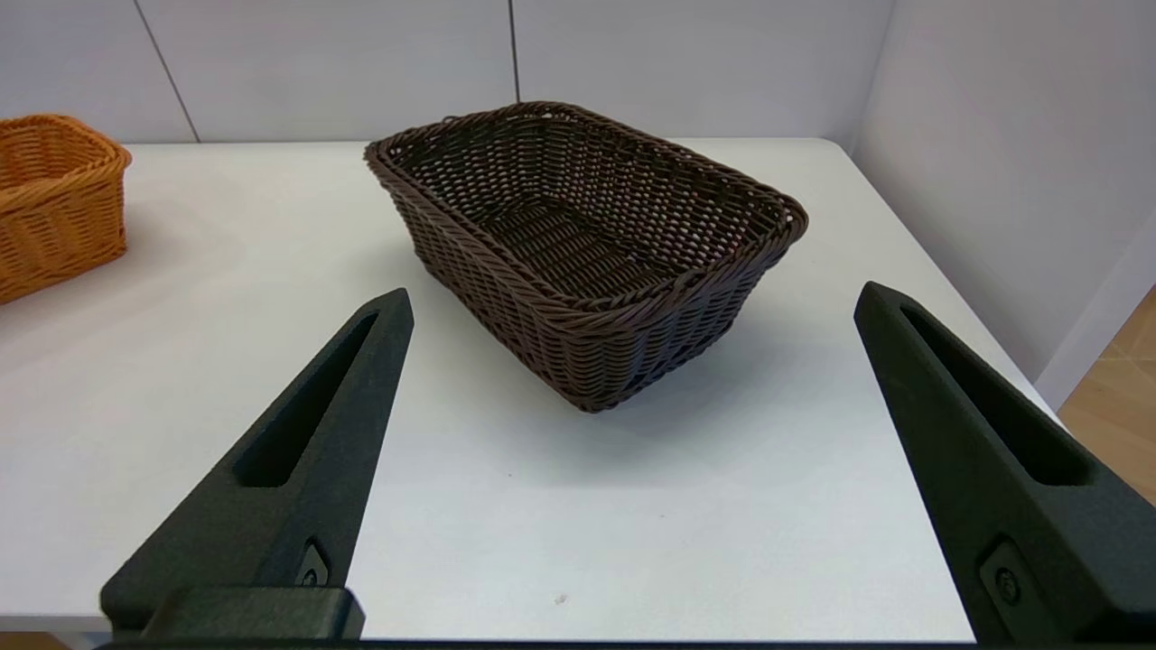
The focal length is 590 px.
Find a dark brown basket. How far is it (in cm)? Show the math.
Pixel: (587, 238)
Edges: (479, 320), (638, 130)
Span in the image = sqrt((638 - 479)^2 + (320 - 130)^2) = 248 px
Actual span: about 19.4 cm
Distance from the camera = focal length * actual span / span in the image = 590 * 19.4 / 248 = 46.2 cm
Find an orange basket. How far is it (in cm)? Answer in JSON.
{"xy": [55, 204], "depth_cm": 46.1}
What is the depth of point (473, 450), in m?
0.345
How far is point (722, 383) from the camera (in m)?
0.385
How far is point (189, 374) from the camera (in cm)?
40.1
